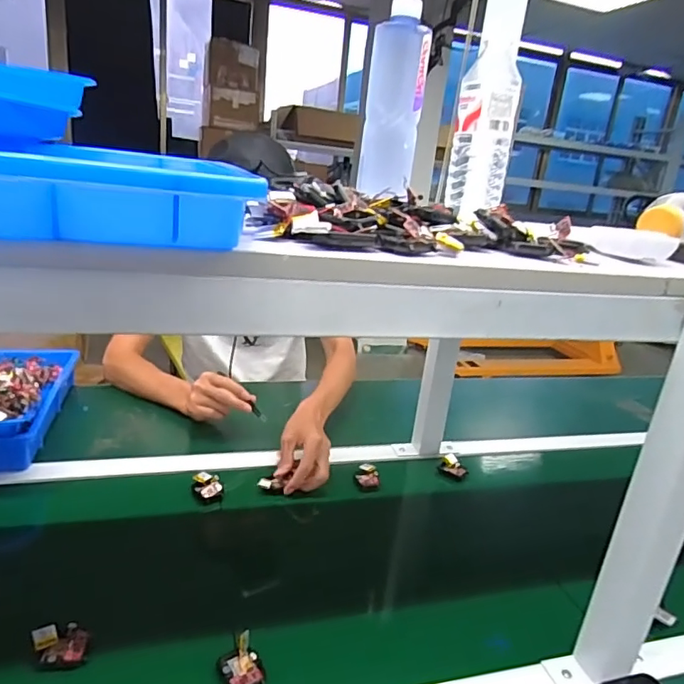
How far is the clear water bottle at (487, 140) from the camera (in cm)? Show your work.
Opposite edges: (496, 49), (472, 213)
Physical size ≈ 20.1 cm
Apparent size = √((496 − 472)² + (213 − 49)²) = 166 px
Focal length ≈ 520 px
Depth = focal length × physical size / apparent size = 520 × 20.1 / 166 = 63.0 cm
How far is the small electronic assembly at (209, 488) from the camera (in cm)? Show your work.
Opposite edges: (191, 488), (223, 488)
Physical size ≈ 4.8 cm
Apparent size = 223 − 191 = 32 px
Depth = focal length × physical size / apparent size = 520 × 4.8 / 32 = 78.0 cm
